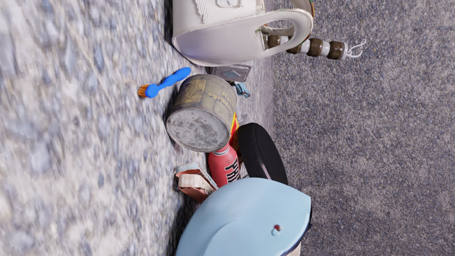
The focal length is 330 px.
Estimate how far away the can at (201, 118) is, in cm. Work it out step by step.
Edge pixels: (201, 73), (201, 152)
Physical size ≈ 11.3 cm
Size in pixels = 152 - 73 = 79 px
Depth = focal length · physical size / size in pixels = 330 · 11.3 / 79 = 47.2 cm
